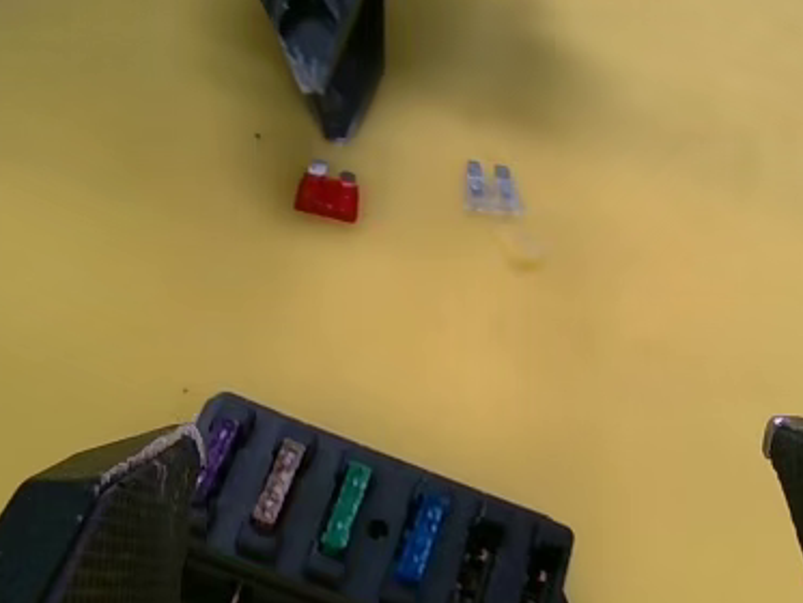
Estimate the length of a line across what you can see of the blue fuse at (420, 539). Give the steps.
Physical size ≈ 2.1 cm
Edge pixels: (404, 582), (437, 495)
Apparent size = √((437 − 404)² + (582 − 495)²) = 93 px
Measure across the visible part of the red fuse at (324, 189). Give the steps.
Physical size ≈ 1.7 cm
Edge pixels: (299, 183), (357, 198)
Apparent size = √((357 − 299)² + (198 − 183)²) = 60 px
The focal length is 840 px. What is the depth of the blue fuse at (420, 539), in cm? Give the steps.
Distance from the camera = focal length × physical size ÷ apparent size = 840 × 2.1 ÷ 93 = 19.0 cm
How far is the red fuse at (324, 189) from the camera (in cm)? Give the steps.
Distance from the camera = focal length × physical size ÷ apparent size = 840 × 1.7 ÷ 60 = 23.8 cm
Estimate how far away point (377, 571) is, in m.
0.184
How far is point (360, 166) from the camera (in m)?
0.251
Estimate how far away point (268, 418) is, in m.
0.196
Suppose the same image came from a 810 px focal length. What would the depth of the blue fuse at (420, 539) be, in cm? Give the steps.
Distance from the camera = focal length × physical size ÷ apparent size = 810 × 2.1 ÷ 93 = 18.3 cm
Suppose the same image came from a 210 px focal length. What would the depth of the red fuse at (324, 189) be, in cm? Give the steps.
Distance from the camera = focal length × physical size ÷ apparent size = 210 × 1.7 ÷ 60 = 6.0 cm
